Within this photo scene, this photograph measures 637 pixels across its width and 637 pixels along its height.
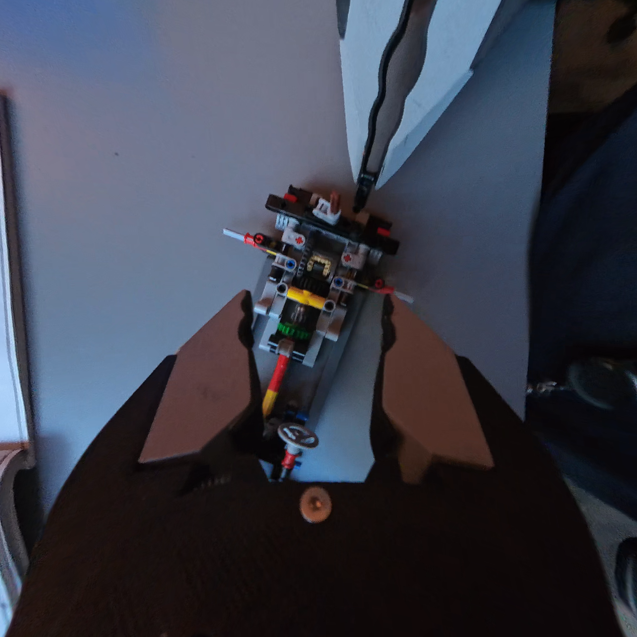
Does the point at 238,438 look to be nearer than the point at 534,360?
Yes

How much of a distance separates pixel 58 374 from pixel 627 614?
1.710 ft

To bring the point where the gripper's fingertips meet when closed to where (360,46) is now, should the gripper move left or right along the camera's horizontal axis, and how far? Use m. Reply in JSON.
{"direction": "right", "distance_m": 0.020}

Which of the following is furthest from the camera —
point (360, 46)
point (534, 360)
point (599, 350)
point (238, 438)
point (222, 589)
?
point (534, 360)

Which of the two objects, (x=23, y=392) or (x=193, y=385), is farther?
(x=23, y=392)

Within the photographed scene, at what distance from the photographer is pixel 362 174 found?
0.16 metres

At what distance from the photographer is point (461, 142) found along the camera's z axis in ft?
0.64

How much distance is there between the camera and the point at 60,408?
0.646ft

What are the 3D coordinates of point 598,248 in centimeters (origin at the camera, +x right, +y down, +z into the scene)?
(16.2, -4.1, 15.5)

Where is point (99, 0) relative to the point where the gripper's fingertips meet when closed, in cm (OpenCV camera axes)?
(-15.8, -21.5, 4.1)

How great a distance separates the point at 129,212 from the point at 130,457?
19.7 cm

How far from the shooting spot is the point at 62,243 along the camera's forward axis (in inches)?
7.70

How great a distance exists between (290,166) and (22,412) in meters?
0.26

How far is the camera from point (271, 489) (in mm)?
52

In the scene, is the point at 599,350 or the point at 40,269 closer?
the point at 599,350

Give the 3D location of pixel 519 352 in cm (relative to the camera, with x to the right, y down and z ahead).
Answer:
(14.7, 2.5, 19.5)

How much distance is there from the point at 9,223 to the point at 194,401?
0.24m

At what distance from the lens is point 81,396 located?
197mm

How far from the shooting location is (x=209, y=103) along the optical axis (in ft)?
0.64

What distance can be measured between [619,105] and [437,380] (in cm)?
24.2

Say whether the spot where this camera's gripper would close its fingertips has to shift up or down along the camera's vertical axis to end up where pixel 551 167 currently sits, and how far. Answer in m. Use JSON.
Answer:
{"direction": "up", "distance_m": 0.095}

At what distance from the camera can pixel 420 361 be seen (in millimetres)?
87

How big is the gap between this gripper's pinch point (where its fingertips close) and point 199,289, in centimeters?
9.7

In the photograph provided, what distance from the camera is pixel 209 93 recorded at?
0.19 meters

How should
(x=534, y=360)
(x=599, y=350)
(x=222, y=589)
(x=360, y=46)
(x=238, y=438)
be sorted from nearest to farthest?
(x=222, y=589), (x=238, y=438), (x=360, y=46), (x=599, y=350), (x=534, y=360)

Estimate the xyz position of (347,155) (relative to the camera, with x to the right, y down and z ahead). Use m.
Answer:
(0.021, -0.118, 0.194)

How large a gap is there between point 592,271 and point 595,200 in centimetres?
4.4
